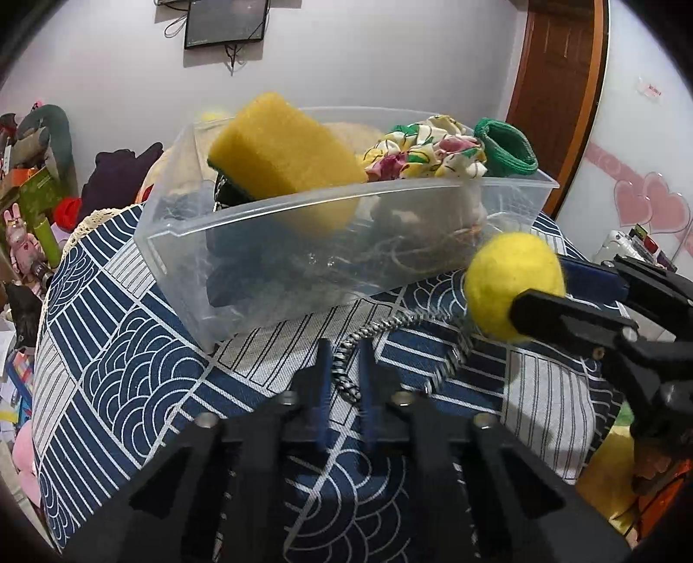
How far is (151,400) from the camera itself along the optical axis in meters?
0.10

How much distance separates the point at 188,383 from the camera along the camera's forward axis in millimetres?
106

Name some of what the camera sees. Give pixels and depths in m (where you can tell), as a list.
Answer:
- clear plastic box (303, 269)
- yellow felt ball (507, 282): 0.087 m
- black-and-white cord (381, 327)
- green band (507, 150)
- yellow sponge (286, 169): 0.087 m
- blue patterned cloth (130, 364): 0.105 m

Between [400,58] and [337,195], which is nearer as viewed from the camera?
[337,195]

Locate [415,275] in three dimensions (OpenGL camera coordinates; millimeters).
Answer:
(39, 3, -152)

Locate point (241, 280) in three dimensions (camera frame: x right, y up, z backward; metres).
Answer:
(-0.041, 0.000, -0.098)

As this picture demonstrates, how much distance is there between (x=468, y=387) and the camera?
0.376 feet

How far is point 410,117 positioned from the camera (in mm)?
231

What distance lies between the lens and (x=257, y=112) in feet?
0.25

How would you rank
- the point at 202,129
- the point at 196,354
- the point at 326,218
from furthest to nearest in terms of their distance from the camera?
1. the point at 202,129
2. the point at 196,354
3. the point at 326,218

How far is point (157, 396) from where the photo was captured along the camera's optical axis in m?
0.10

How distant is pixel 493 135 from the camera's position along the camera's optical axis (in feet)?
0.45

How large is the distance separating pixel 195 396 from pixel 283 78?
1.50 metres

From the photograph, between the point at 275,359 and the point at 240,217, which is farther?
the point at 275,359

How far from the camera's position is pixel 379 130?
23.3 centimetres

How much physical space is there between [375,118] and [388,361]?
0.22 meters

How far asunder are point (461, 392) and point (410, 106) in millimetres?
1807

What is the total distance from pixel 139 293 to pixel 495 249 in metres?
0.20
